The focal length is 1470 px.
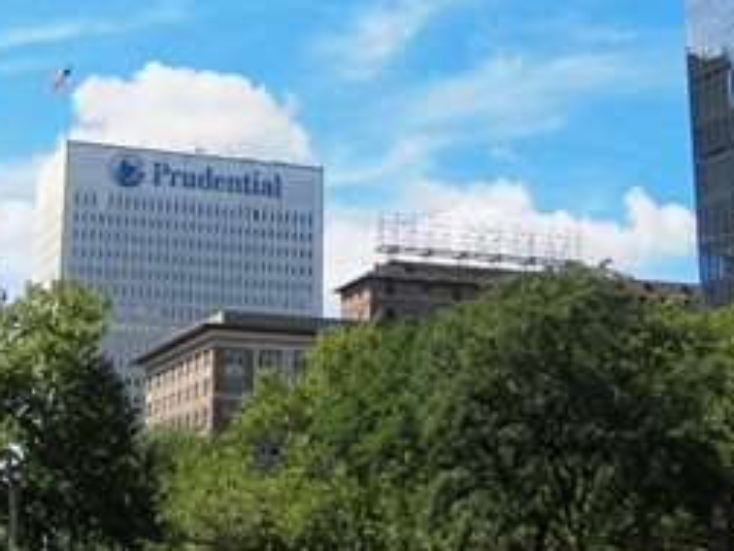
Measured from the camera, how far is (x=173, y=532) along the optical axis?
78067 mm

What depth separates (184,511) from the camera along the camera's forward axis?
76497mm

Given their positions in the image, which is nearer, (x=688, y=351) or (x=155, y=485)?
(x=688, y=351)

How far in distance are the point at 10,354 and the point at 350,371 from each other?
16722 mm

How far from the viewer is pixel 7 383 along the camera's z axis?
65.9 meters

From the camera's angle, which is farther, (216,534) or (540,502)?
(216,534)

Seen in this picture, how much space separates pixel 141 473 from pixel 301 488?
9.64 meters

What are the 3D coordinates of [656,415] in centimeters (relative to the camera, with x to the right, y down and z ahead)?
(1072, 515, 5432)

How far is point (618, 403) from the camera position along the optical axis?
54.8m

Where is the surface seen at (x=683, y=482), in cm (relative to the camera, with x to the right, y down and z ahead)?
(1158, 756, 5391)

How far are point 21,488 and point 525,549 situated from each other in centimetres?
2316

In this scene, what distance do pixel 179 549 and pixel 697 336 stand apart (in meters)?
30.4

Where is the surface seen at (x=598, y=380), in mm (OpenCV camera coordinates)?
(8654, 3900, 54858)

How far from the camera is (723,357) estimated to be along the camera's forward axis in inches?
2344

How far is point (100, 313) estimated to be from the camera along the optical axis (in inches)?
2724

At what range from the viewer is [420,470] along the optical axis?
59.1 m

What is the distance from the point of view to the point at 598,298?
184 feet

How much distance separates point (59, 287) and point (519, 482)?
25210 mm

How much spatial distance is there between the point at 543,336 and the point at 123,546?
87.6ft

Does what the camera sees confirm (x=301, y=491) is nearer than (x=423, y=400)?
No

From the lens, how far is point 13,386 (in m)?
66.2
